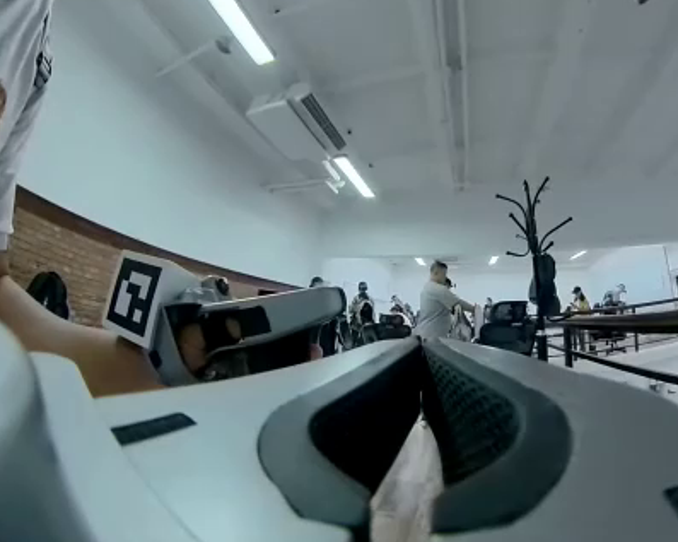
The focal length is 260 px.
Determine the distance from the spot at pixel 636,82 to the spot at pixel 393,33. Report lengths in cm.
Roughly 363.9 cm
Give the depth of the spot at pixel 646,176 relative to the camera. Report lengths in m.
Roughly 2.804 m
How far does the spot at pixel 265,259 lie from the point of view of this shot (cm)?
Roughly 529.7 cm
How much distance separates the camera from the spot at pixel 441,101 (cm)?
Roughly 276.5 cm
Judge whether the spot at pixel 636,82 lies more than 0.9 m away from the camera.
Yes
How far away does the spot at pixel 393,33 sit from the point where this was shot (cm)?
Roughly 210.9 cm
